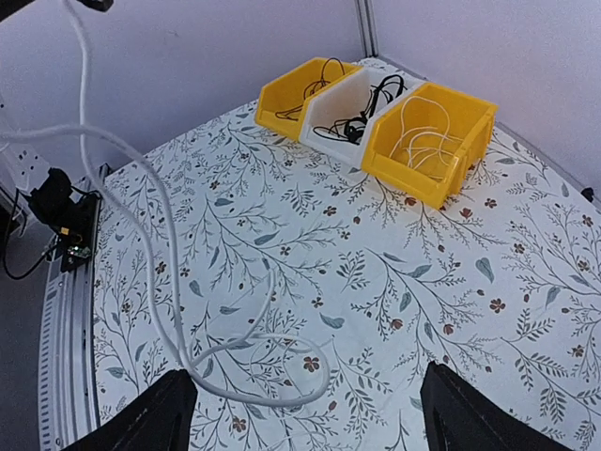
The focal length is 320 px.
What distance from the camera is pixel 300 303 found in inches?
13.44

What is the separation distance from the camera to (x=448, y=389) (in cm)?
7.7

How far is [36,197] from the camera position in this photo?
40.0 centimetres

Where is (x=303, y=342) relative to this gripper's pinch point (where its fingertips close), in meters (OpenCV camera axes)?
(0.000, 0.069, 0.219)

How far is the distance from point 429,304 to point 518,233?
15.0 centimetres

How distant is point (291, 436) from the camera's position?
0.828 feet

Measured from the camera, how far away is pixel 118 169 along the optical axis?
0.642 meters

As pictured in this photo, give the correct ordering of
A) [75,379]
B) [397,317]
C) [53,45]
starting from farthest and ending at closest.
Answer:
1. [53,45]
2. [75,379]
3. [397,317]

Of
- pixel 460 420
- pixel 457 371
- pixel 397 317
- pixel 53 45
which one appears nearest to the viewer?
pixel 460 420

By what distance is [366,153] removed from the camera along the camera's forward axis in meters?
0.402

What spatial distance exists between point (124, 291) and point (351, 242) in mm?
328

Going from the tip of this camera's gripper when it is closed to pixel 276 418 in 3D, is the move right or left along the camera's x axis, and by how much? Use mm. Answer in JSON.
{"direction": "left", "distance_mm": 26}

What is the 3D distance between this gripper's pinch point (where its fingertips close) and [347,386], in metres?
0.210

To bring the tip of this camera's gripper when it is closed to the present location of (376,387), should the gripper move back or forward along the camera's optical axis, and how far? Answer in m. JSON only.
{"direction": "forward", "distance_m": 0.173}

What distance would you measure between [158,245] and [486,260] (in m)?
0.447

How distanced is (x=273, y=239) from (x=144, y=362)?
0.228 metres

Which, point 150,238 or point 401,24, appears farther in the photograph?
point 401,24

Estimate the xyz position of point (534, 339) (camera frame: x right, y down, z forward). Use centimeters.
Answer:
(23.3, 11.6, 24.7)

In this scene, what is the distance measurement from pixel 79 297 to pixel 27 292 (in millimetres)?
184

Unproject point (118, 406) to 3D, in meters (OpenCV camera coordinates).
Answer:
(-0.220, 0.219, 0.297)

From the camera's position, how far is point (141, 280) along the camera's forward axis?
41.6 centimetres

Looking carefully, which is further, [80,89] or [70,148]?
[70,148]

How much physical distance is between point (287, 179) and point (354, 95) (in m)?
0.186

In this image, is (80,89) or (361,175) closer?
(361,175)

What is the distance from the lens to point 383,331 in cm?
30.0

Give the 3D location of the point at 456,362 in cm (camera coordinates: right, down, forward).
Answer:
(14.7, 13.2, 26.0)

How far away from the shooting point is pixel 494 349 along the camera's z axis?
25.6 centimetres
